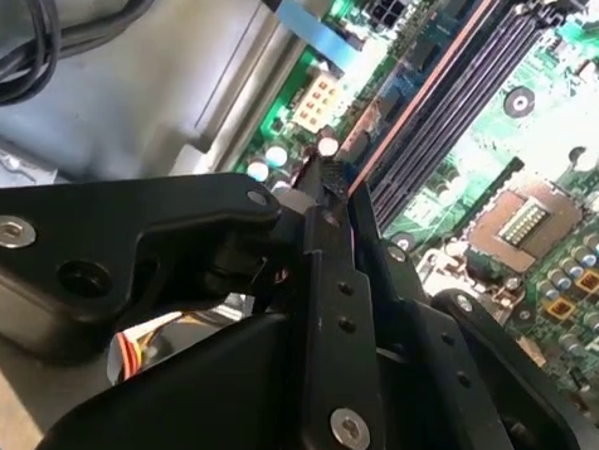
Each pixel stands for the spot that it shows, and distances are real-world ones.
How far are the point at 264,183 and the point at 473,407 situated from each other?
13.8 centimetres

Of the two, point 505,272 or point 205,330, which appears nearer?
point 505,272

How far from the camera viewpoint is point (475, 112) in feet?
0.608

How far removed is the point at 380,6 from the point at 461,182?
0.078m

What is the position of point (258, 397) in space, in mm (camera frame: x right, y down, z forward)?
(-6, 24, 71)

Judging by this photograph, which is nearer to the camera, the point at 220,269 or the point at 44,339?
the point at 44,339

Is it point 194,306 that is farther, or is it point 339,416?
point 194,306

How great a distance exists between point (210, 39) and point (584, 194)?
0.550 feet

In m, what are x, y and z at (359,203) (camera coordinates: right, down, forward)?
(0.017, -0.006, 0.143)

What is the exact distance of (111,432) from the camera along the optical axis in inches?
2.25

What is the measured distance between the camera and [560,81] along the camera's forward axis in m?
0.184

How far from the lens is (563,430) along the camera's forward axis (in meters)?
0.086

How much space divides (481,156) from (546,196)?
0.113ft

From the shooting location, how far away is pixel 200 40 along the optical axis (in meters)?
0.196

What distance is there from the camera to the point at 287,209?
12.3 cm

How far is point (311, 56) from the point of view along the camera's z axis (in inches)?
7.15

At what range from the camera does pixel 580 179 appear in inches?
8.02
